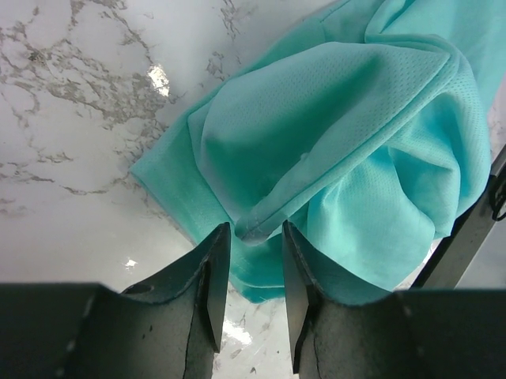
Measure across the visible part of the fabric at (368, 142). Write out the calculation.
Actual size: about 16.3 cm
Endpoints: (277, 42), (450, 231)
Apparent size = sqrt((450 - 277)^2 + (231 - 42)^2) = 256 px
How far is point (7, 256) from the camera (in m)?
0.131
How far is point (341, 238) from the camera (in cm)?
17.1
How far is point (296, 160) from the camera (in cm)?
14.2
